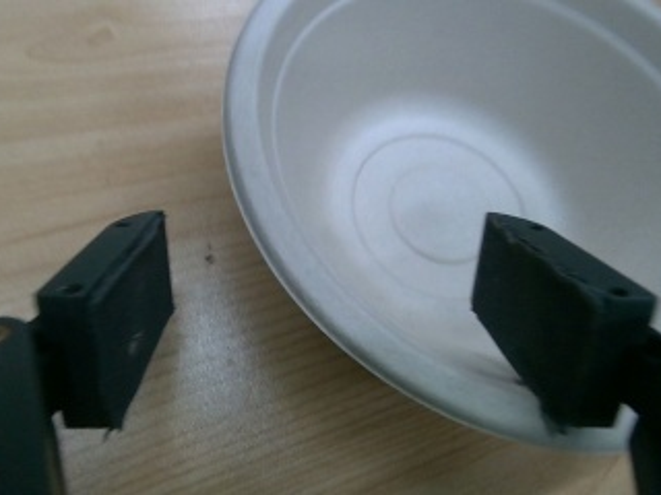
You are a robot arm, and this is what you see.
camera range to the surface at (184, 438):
10 centimeters
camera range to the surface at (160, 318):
9 centimeters
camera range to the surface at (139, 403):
10 centimeters
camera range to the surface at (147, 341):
8 centimeters
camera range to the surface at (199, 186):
13 centimeters
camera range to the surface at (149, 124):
14 centimeters
